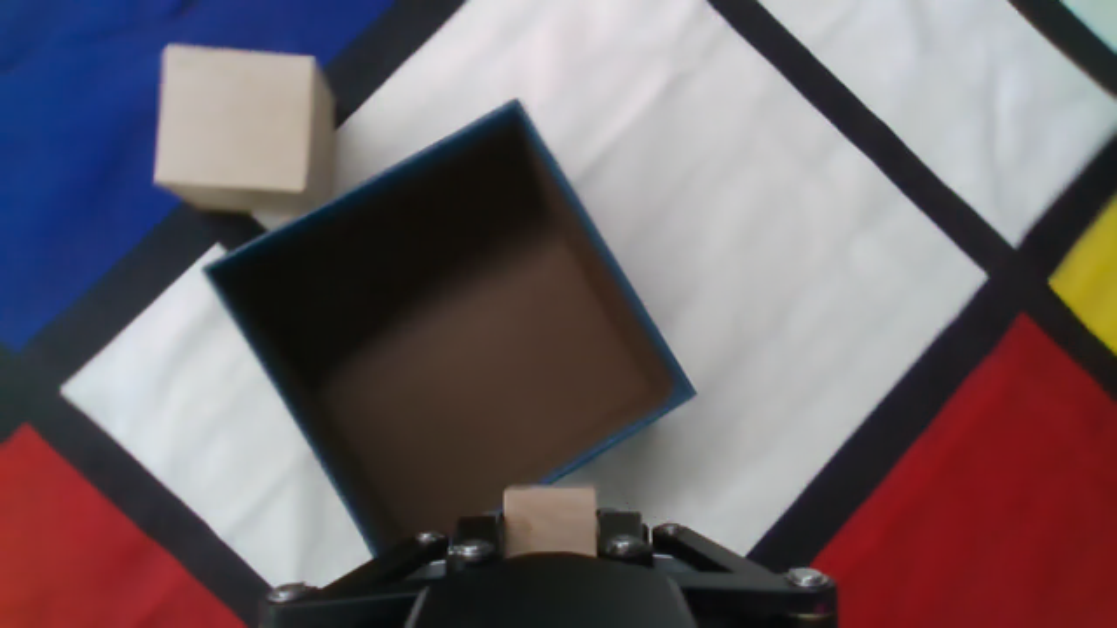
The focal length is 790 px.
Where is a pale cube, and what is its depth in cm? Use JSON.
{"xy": [241, 121], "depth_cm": 33.0}
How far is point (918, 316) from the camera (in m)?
0.421
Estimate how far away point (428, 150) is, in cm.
32.6
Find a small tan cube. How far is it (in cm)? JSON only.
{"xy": [550, 520], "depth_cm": 14.6}
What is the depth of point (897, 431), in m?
0.415
